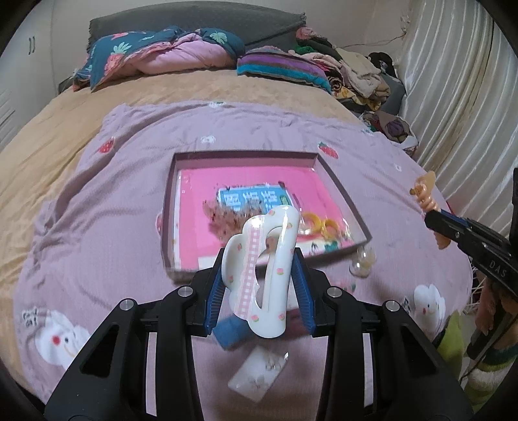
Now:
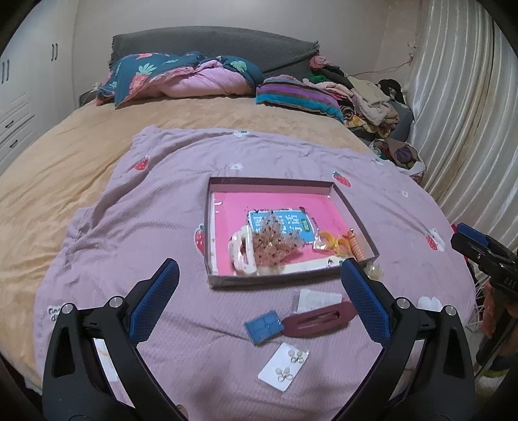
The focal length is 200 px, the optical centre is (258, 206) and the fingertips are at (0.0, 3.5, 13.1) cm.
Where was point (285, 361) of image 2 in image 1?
[259, 368]
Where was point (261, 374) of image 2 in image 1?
[231, 383]
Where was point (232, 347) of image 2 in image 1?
[196, 354]
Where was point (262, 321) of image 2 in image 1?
[228, 324]
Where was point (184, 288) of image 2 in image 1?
[144, 284]
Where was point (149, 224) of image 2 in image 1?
[110, 212]
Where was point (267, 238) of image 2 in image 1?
[236, 220]
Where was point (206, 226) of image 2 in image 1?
[167, 209]
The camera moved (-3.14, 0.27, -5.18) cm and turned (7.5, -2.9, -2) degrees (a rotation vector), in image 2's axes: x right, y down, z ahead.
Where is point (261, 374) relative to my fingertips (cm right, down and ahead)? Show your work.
Match in image 1: (231, 383)
Lens distortion: too large to triangulate
Depth ≈ 17.4 cm
Right of the camera ≈ 0.3 cm
Down from the camera ≈ 19.9 cm
Offset = (right, down, depth) − fingertips = (0.3, 19.9, 17.4) − (0.0, 3.5, 13.1) = (0.3, 16.4, 4.3) cm
Between the fingers? no
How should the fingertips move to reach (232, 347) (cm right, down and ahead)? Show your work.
Match in image 1: (196, 354)
Lens distortion: too large to triangulate
Depth ≈ 20.5 cm
Right of the camera ≈ -3.3 cm
Down from the camera ≈ 17.9 cm
Offset = (right, down, depth) − fingertips = (-3.3, 17.9, 20.5) − (0.0, 3.5, 13.1) = (-3.3, 14.4, 7.4) cm
Between the fingers? no
